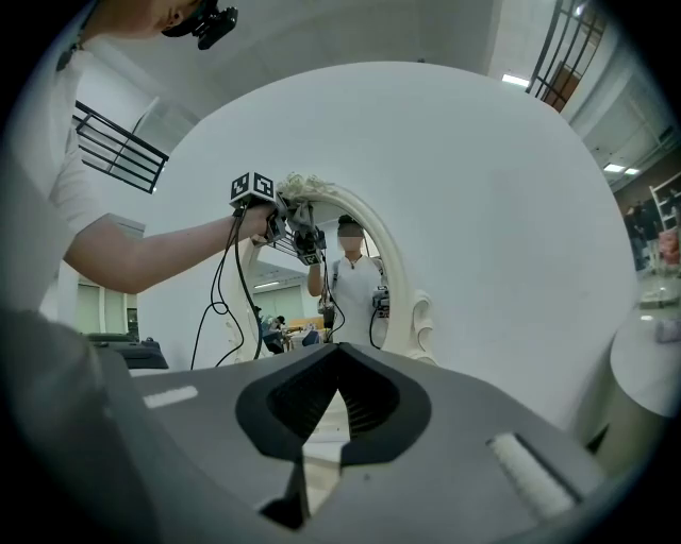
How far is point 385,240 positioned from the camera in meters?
0.369

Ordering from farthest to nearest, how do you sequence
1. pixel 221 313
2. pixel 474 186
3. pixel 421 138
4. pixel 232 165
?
pixel 232 165
pixel 221 313
pixel 421 138
pixel 474 186

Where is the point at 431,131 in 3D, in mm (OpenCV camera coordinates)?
(305, -461, 399)

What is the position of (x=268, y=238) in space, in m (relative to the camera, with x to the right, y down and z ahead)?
(-0.168, -0.069, 0.354)

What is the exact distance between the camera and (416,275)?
1.146ft

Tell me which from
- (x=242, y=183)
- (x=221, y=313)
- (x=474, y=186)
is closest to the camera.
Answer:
(x=242, y=183)

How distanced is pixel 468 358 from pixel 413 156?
0.561 m

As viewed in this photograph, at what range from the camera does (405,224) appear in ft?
1.216

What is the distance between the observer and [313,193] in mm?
451

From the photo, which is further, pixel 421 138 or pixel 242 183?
pixel 421 138

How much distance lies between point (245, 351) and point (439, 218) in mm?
683

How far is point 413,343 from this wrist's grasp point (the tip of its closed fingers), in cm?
30.1

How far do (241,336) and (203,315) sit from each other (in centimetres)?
23.4

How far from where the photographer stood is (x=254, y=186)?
0.282 metres

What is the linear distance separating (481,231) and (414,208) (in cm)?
18.3

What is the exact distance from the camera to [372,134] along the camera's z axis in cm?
44.6

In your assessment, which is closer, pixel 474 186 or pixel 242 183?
pixel 242 183

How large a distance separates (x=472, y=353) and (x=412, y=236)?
0.318 metres

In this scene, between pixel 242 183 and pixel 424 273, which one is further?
pixel 424 273

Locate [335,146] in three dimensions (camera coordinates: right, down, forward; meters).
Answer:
(-0.017, -0.416, 0.470)

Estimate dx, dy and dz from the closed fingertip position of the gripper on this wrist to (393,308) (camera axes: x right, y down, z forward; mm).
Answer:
(126, 39, 243)

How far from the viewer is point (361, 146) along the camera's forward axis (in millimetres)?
446

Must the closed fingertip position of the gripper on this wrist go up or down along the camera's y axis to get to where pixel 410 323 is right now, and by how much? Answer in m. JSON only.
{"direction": "down", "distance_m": 0.070}

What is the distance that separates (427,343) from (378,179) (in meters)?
0.439

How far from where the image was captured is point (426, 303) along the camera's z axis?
12.85 inches

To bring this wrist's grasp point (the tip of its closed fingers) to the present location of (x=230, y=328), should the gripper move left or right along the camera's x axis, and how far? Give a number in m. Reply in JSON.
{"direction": "left", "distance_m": 0.370}

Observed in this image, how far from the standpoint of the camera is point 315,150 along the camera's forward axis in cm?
48.8
